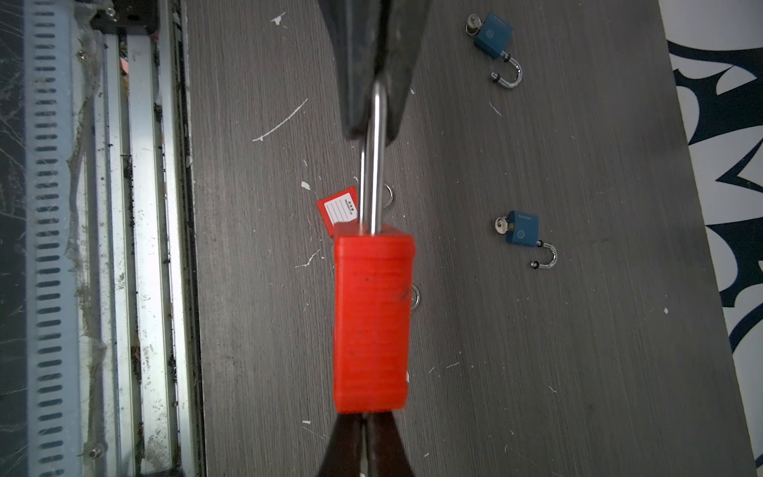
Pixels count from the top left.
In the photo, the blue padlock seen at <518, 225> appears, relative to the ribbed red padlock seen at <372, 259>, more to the right.
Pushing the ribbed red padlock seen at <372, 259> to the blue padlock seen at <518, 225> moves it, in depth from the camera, farther
